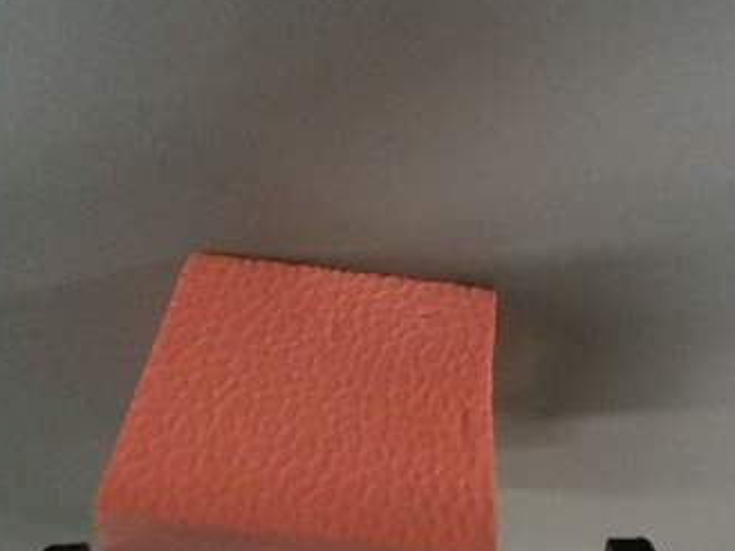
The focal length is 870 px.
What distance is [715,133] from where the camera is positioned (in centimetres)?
14.5

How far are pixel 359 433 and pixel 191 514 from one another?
29mm

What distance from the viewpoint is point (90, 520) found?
232mm

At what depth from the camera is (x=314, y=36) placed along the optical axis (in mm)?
141

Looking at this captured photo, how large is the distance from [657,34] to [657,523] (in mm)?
130

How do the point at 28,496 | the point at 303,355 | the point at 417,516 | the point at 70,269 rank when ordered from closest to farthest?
1. the point at 417,516
2. the point at 303,355
3. the point at 70,269
4. the point at 28,496

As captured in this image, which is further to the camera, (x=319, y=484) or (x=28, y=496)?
(x=28, y=496)

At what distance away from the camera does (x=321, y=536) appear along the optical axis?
0.128m

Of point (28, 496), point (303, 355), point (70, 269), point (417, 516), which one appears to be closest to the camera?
point (417, 516)

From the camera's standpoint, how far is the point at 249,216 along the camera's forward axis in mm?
165

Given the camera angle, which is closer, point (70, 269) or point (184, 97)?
point (184, 97)

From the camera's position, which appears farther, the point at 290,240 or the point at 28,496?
the point at 28,496

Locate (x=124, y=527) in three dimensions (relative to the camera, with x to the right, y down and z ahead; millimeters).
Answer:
(-36, 37, 131)

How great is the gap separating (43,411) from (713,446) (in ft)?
0.508

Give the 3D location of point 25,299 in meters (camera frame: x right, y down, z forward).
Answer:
(-0.071, 0.005, 0.185)

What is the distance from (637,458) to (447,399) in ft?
0.243

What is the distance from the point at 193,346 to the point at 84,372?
0.186ft

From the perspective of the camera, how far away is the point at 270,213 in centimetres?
16.4

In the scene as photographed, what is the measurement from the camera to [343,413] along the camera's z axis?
144mm

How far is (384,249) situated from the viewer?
0.549ft

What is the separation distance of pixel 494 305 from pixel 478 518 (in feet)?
0.154

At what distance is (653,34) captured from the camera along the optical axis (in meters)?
0.135

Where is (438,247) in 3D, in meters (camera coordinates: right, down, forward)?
(0.014, -0.005, 0.166)
